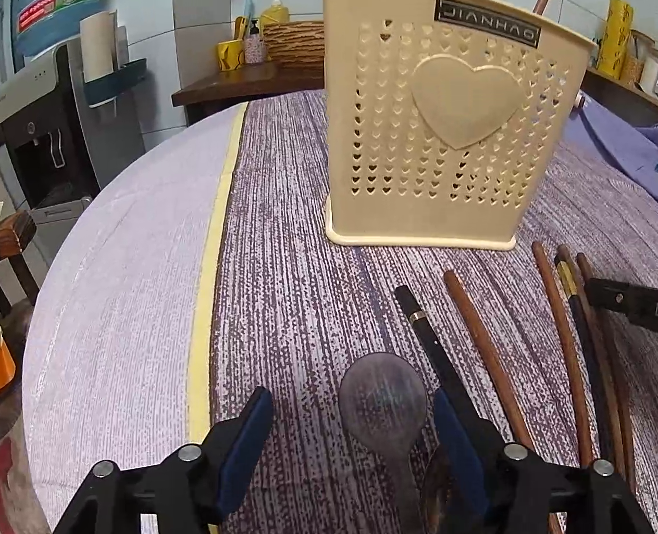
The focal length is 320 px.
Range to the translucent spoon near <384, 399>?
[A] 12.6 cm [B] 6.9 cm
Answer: A
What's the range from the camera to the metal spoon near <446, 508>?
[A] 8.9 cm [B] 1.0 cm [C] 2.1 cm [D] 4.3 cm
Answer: A
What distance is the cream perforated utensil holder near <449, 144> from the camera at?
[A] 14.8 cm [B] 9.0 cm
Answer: A
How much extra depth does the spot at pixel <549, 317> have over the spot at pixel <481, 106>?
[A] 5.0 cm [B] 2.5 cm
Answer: B
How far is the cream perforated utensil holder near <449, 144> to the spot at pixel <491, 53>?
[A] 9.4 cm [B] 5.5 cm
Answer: B
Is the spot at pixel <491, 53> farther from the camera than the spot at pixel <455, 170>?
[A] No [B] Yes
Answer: A
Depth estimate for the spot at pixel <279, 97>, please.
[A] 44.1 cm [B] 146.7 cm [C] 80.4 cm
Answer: A
